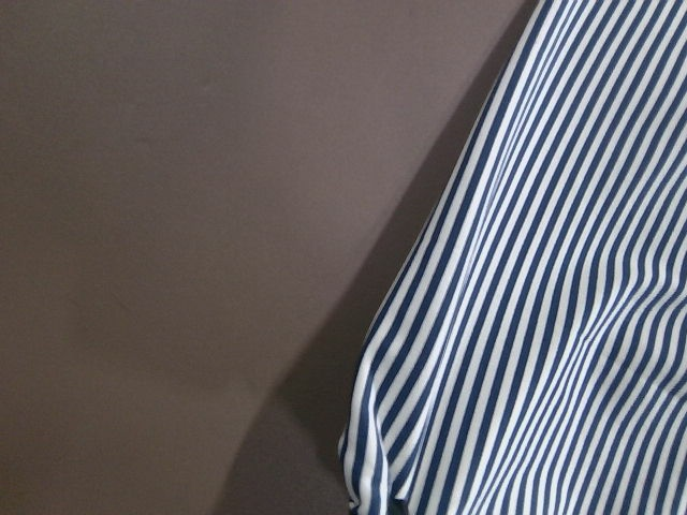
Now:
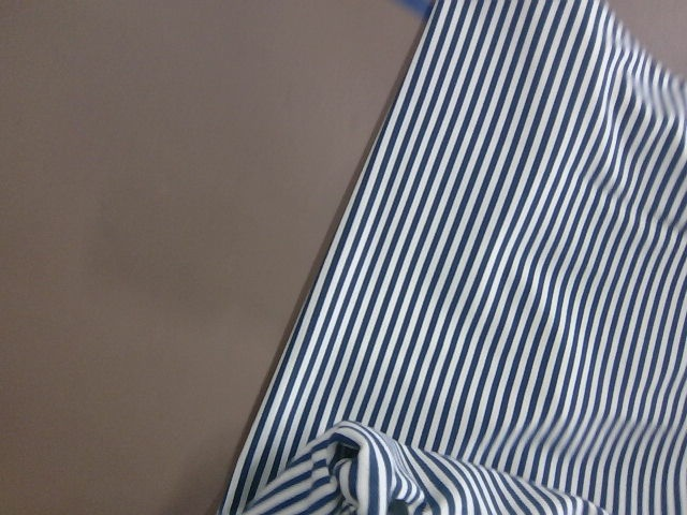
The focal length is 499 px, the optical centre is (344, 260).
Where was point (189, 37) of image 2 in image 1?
out of view
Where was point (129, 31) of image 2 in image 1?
out of view
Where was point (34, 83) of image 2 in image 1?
out of view
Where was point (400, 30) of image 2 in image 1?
out of view
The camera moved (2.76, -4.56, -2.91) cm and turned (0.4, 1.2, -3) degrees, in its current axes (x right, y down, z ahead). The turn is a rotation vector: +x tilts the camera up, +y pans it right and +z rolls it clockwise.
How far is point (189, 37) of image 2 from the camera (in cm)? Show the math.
Match in image 1: out of view, so can't triangulate
Depth by eye: about 23.9 cm
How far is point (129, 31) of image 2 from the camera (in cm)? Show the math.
Match in image 1: out of view, so can't triangulate
Depth by eye: about 23.6 cm
